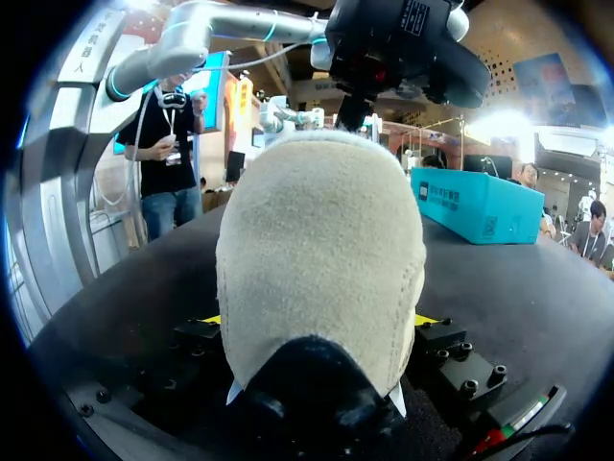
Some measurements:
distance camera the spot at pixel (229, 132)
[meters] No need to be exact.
3.80
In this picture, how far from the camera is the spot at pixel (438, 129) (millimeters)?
4853
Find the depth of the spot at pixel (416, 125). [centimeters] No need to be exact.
530
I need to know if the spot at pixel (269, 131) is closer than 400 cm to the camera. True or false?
true
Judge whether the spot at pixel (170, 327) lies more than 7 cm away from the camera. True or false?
true
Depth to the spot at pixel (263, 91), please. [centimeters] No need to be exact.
513
